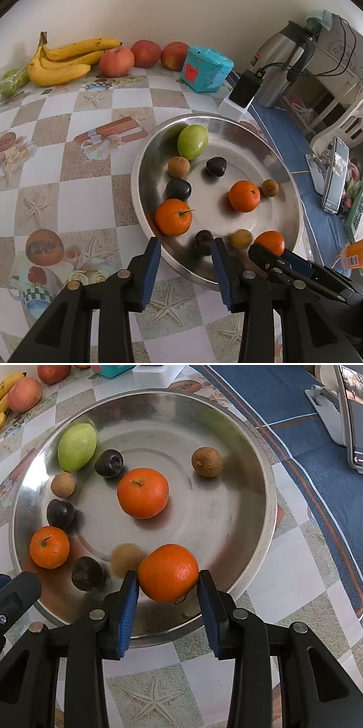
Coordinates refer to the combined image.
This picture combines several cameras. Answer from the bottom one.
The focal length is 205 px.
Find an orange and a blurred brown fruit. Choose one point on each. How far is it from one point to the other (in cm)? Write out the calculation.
Orange: pixel (169, 573), depth ~ 10.4 cm
Blurred brown fruit: pixel (127, 560), depth ~ 15.9 cm
Gap in the image plane ~ 3.2 cm
Depth gap = 15.9 - 10.4 = 5.5 cm
Distance = sqrt(gap in the image plane**2 + depth gap**2) = sqrt(3.2**2 + 5.5**2) = 6.4 cm
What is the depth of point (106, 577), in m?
0.157
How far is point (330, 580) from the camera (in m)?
0.127
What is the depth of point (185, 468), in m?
0.180
